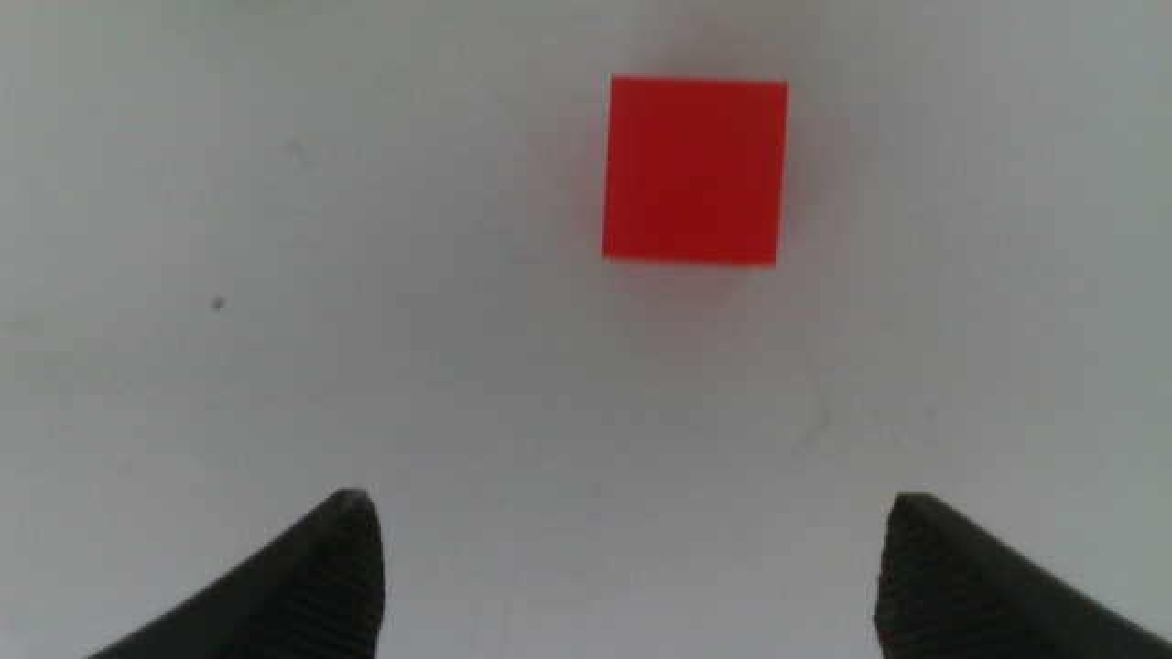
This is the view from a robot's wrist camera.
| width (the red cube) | 4.7 cm. |
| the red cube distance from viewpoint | 22.7 cm. |
